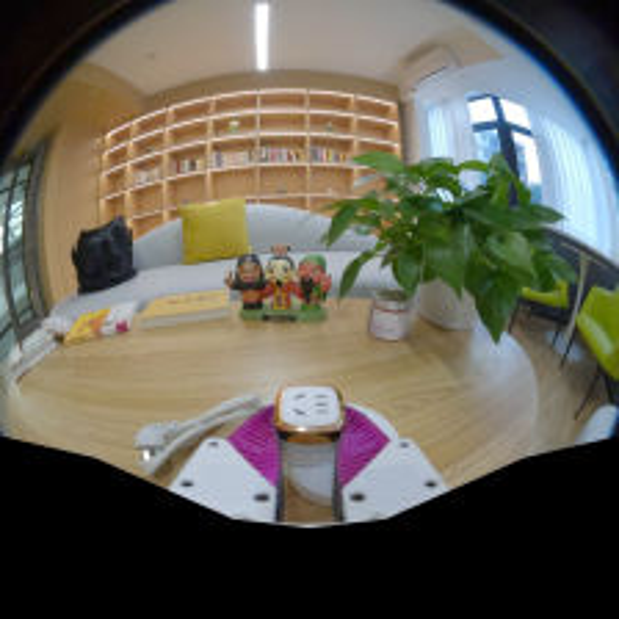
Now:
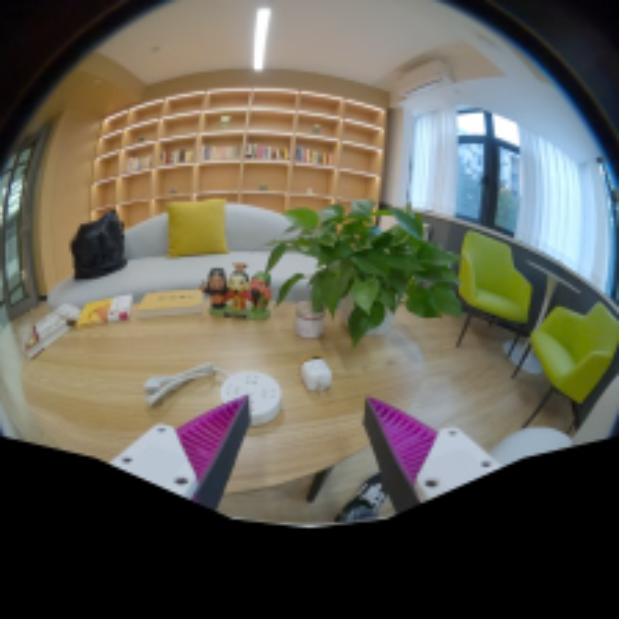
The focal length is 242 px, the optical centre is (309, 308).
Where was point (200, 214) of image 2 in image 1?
[217, 214]
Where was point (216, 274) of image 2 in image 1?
[249, 262]
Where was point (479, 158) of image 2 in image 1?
[495, 145]
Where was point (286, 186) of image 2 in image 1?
[305, 188]
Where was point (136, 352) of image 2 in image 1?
[134, 377]
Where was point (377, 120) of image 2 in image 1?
[389, 114]
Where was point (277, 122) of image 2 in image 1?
[288, 124]
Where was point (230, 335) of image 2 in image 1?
[277, 345]
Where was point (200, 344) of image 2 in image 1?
[231, 361]
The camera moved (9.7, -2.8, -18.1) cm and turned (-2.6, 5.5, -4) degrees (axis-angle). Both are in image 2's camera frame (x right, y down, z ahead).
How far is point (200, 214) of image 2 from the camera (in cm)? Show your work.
Match in image 1: (217, 214)
Lens distortion: too large to triangulate
Estimated depth ≈ 131.8 cm
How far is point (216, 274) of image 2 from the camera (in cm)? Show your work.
Match in image 1: (249, 262)
Lens distortion: small
Without the rotation = (249, 262) rotated by (2.6, -5.5, 4) degrees = (227, 244)
Shift in y = 244 − 274 = -30 px
Pixels from centre = 244 − 308 = -64 px
Depth = (focal length × move down − pixels from centre × move ahead) / shift = (242 × (-2.8) − (-64) × (-18.1)) / (-30) = (-677.6 − 1158.4) / (-30) = -1836 / (-30) = 61.2 cm
